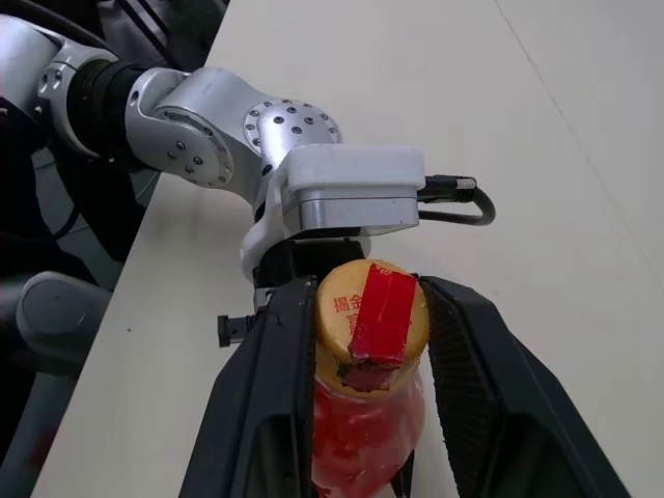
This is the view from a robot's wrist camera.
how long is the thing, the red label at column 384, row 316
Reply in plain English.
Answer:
Maybe 0.021m.
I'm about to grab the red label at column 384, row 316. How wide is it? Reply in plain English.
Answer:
About 0.011m.
